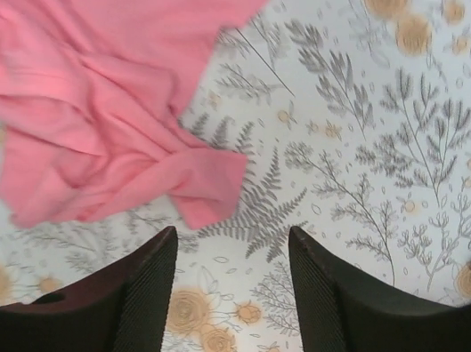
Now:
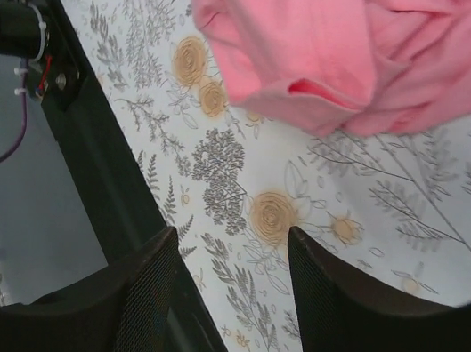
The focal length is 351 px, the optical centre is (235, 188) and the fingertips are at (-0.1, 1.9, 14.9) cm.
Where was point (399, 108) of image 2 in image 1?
[83, 206]
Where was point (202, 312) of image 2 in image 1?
out of view
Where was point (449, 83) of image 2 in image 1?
[111, 194]
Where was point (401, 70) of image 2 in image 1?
[80, 189]
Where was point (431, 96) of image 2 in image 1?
[100, 201]
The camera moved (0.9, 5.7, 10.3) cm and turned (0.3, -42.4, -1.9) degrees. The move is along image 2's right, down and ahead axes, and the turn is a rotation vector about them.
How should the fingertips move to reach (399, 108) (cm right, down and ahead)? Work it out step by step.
Same point in image 1: (83, 206)
Lens distortion: small
With the camera's turn undone = (83, 206) rotated by (-0.3, 42.4, 1.9) degrees = (355, 207)
Shift in y = 207 - 108 = 99 px
Pixels from centre = 207 - 188 = 19 px
Depth = (focal length · move down - pixels from centre · move ahead) / shift = (351 · 5.7 - 19 · 10.3) / 99 = (2000.7 - 195.7) / 99 = 1805 / 99 = 18.2 cm
Right of the camera = (x - centre x) · depth / focal length = (399 - 235) · 18.2 / 351 = 8.5 cm
Down from the camera = (y - centre y) · depth / focal length = (108 - 188) · 18.2 / 351 = -4.1 cm
Offset = (right, down, depth) - fingertips = (8.5, -4.1, 18.2) - (-0.1, 1.9, 14.9) = (8.6, -6.0, 3.3) cm
Would closing now pinch that exact spot? no
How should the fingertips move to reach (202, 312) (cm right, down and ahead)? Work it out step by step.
Same point in image 1: out of view, so can't triangulate
Estimated depth ≈ 31.3 cm
Right of the camera = (x - centre x) · depth / focal length = (202 - 235) · 31.3 / 351 = -2.9 cm
Down from the camera = (y - centre y) · depth / focal length = (312 - 188) · 31.3 / 351 = 11.1 cm
Offset = (right, down, depth) - fingertips = (-2.9, 11.1, 31.3) - (-0.1, 1.9, 14.9) = (-2.8, 9.2, 16.4) cm
Would closing now pinch that exact spot? no
